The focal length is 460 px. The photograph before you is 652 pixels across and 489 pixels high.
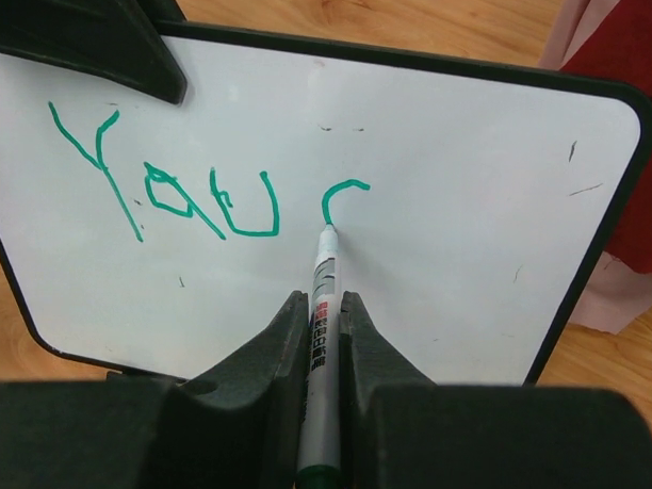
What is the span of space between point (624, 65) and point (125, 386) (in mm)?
204

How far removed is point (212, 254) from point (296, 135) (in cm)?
7.9

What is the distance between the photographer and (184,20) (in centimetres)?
17.0

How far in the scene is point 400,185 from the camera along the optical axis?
0.188 m

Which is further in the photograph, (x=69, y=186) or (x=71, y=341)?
(x=71, y=341)

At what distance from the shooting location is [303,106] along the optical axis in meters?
0.177

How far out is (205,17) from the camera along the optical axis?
44.3cm

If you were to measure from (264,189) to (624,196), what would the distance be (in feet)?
0.480

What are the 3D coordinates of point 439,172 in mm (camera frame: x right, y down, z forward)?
(46, -29, 181)

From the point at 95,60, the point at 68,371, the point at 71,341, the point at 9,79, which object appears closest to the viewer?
the point at 95,60

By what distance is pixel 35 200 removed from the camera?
228mm

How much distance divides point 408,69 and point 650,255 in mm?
150

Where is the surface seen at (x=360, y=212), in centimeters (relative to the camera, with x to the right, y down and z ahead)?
(1.5, -1.4, 19.9)

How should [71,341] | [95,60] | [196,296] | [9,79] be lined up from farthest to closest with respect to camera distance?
1. [71,341]
2. [196,296]
3. [9,79]
4. [95,60]

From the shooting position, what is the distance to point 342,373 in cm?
8.3

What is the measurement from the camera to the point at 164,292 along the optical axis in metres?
0.251

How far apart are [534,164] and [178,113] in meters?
0.143

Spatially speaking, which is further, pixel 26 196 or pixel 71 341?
pixel 71 341

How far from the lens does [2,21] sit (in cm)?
16.2

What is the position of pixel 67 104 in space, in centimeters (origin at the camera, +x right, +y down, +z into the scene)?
(-10.8, -5.9, 19.5)

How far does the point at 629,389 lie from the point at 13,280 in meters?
0.392

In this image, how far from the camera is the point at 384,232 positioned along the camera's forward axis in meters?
0.202

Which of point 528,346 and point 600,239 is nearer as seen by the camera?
point 600,239
